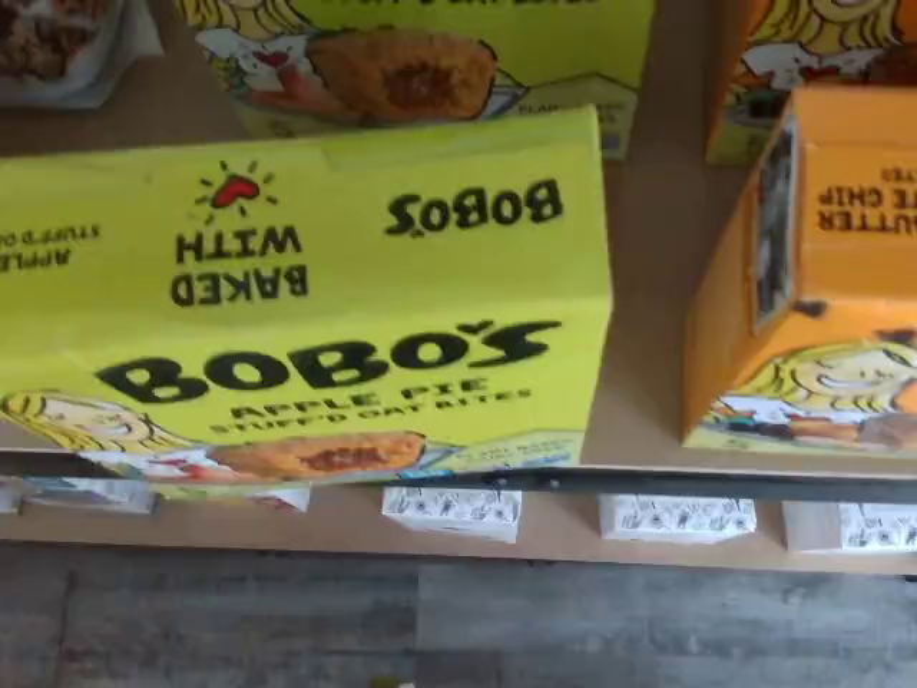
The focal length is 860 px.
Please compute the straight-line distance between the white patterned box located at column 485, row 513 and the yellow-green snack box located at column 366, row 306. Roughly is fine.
About 619 mm, straight-line.
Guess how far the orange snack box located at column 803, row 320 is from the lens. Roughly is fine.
Approximately 188 mm.
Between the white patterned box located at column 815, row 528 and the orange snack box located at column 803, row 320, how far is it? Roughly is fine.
714 mm or so.
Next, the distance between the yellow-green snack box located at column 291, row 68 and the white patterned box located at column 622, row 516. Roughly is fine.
I get 566 mm.
